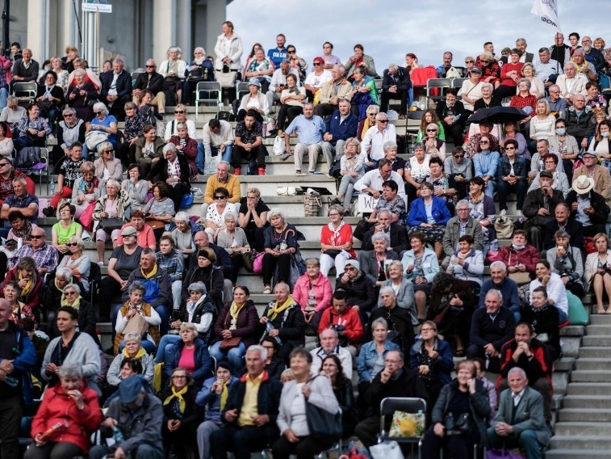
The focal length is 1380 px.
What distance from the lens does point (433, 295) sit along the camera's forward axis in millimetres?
15411

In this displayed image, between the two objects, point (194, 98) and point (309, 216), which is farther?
point (194, 98)

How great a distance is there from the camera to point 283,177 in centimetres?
1999

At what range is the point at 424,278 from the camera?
630 inches

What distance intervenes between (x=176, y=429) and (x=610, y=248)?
6355 mm

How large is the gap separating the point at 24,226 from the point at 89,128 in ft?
11.6

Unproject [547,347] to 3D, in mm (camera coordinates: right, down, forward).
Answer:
(2539, 1232, 14487)

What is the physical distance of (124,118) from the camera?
23022 millimetres

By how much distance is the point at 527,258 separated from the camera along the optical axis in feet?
52.8

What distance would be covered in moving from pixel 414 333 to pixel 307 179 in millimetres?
5188

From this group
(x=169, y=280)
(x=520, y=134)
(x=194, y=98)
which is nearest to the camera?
(x=169, y=280)

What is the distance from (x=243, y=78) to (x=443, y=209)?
8300 millimetres

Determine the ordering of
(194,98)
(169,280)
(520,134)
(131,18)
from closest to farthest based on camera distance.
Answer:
1. (169,280)
2. (520,134)
3. (194,98)
4. (131,18)

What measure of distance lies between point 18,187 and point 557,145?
24.3 ft

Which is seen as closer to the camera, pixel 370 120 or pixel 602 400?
pixel 602 400

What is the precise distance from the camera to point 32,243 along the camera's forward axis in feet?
56.3

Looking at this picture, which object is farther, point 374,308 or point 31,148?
point 31,148

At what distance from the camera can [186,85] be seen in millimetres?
24129

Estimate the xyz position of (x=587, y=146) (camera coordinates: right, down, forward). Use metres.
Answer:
(3.96, -1.16, 19.43)

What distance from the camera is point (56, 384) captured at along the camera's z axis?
13786mm

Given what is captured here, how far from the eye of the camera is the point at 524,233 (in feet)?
53.2

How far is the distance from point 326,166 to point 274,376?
6.32m

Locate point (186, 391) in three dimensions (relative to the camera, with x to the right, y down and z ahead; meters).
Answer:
(-1.23, 1.68, 14.36)
